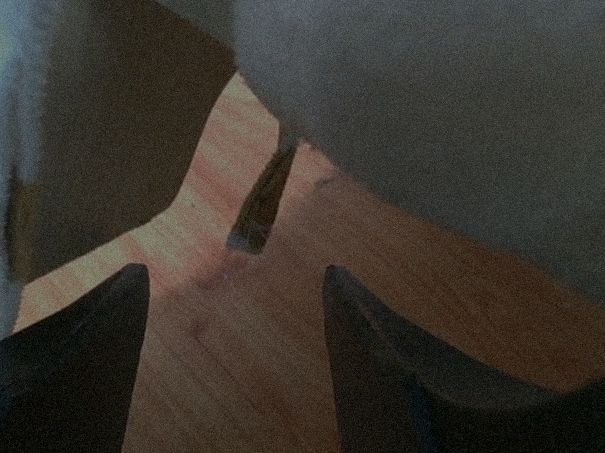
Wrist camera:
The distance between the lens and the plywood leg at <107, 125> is 11 cm.
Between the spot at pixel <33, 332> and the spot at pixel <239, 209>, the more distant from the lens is the spot at pixel <239, 209>.
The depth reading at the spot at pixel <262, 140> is 28 cm.
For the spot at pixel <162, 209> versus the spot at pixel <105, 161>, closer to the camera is the spot at pixel <105, 161>.
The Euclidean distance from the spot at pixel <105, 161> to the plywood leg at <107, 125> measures 1 cm.
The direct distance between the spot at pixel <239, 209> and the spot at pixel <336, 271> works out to 11 cm.
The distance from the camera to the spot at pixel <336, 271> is 14 cm.
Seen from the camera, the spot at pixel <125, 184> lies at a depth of 13 cm.
